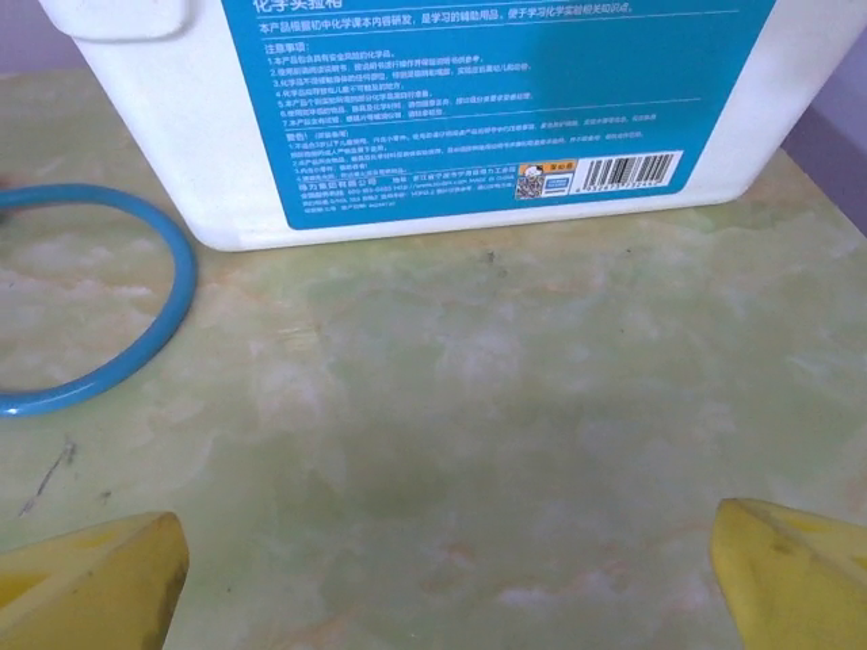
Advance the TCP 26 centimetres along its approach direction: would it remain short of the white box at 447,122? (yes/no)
no
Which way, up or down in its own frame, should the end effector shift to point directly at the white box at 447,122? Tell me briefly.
Move up.
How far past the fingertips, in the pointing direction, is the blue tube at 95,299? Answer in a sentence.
Looking down the gripper's axis, the fingertips are behind the blue tube at 95,299 by 5.7 inches.
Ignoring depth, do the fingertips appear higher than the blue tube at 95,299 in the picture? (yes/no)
No.
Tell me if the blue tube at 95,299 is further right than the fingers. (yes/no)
no
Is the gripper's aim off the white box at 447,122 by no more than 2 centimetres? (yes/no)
no
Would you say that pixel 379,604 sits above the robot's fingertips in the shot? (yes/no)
No.
